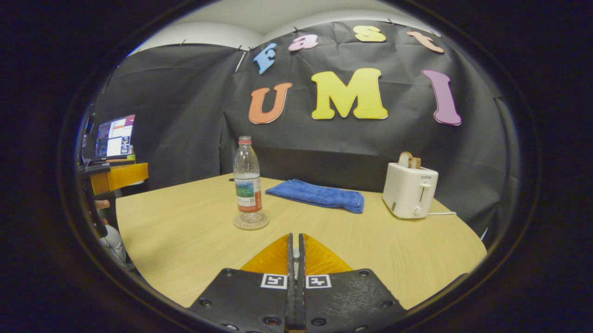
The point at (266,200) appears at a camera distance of 19.5 in.
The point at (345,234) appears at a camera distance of 11.6 in.
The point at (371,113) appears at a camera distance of 21.0 in.
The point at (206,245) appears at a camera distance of 8.5 in.
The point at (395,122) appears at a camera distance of 18.9 in.
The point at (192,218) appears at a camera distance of 12.1 in.
